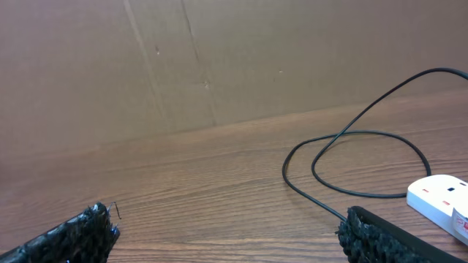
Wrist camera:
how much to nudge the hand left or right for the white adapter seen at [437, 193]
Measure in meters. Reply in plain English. Roughly 0.239 meters right.
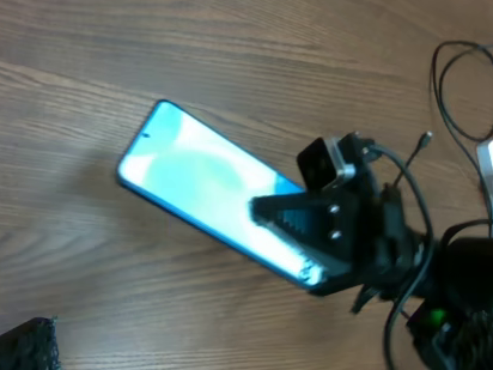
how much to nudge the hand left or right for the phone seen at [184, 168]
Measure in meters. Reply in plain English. Roughly 0.041 meters left.
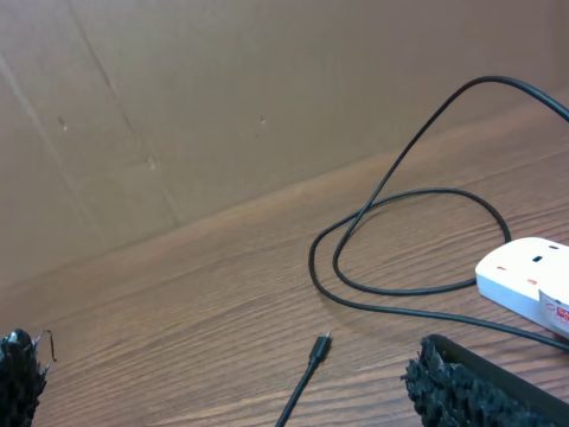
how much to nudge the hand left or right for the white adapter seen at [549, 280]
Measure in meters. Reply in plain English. Roughly 0.204 meters right.
